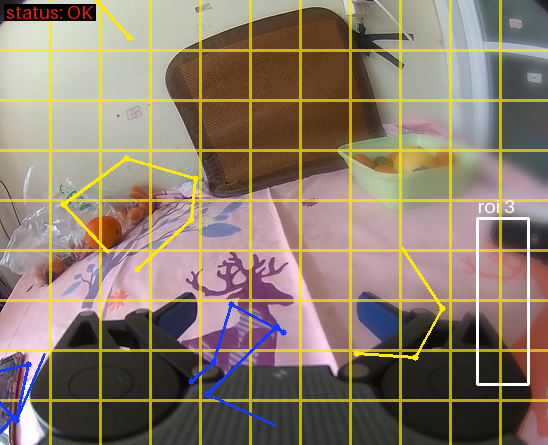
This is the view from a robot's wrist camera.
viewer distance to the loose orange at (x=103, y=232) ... 36.6 centimetres
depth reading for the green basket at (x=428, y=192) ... 26.1 centimetres
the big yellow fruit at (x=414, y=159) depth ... 27.4 centimetres
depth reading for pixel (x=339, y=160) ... 45.5 centimetres
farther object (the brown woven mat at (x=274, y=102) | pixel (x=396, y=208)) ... the brown woven mat at (x=274, y=102)
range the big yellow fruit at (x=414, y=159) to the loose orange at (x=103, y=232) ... 49.1 centimetres
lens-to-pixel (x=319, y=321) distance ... 18.5 centimetres
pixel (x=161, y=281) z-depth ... 27.1 centimetres
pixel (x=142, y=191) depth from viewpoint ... 49.5 centimetres
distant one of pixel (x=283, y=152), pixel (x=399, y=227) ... pixel (x=283, y=152)
